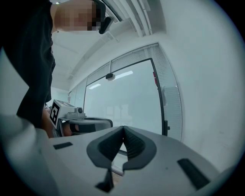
Q1. Looking at this photo, is the spot at pixel column 110, row 47 or the spot at pixel column 152, row 54 farther from where the picture was taken?
A1. The spot at pixel column 110, row 47.

Q2. Estimate the distance between the camera and the spot at pixel column 100, row 74.
A2. 1.43 m.

Q3. Is distance camera to the spot at pixel column 77, row 61 smaller than 1 m? Answer yes or no.
A3. No.

Q4. How far is the spot at pixel column 77, row 69 located from the spot at pixel column 100, row 74?
A4. 2.52 m.

Q5. Along the viewing direction, how far away is the spot at pixel column 134, row 131?
A5. 0.08 m.

